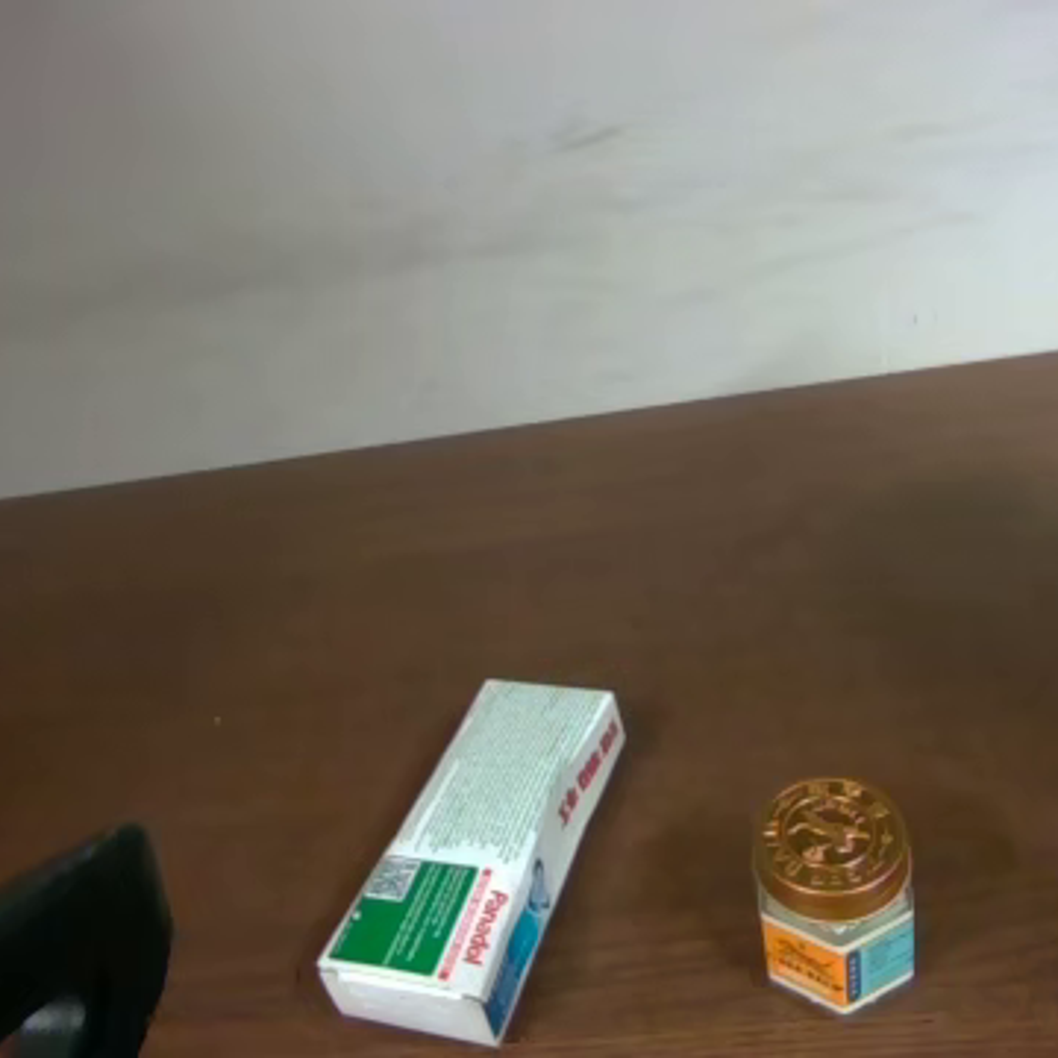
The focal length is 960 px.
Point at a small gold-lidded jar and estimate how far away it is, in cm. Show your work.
Location: (830, 836)
Edges: (758, 900), (908, 892)
Size in the image = √((908 - 758)² + (900 - 892)²) = 150 px
Real size ≈ 3.7 cm
Depth = focal length · real size / size in the image = 960 · 3.7 / 150 = 23.7 cm
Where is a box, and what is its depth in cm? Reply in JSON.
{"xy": [427, 959], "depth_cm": 25.1}
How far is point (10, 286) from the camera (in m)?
0.596
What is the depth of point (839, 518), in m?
0.468
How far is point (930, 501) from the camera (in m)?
0.468
